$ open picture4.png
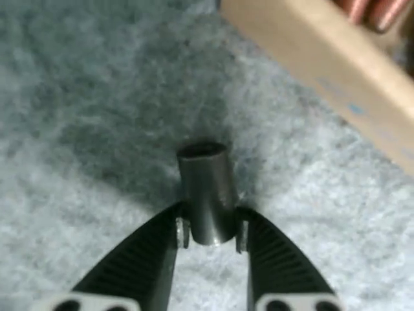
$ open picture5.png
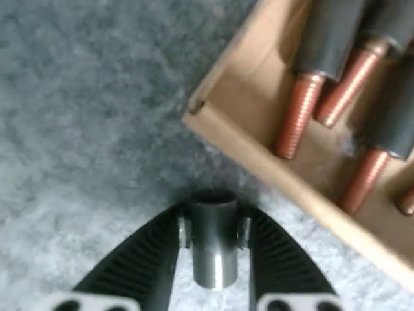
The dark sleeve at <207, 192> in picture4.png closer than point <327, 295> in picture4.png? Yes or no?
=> no
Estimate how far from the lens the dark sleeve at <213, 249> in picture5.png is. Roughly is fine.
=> about 10 centimeters
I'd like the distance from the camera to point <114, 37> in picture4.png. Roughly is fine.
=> about 9 centimeters
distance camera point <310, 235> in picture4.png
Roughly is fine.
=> about 12 centimeters
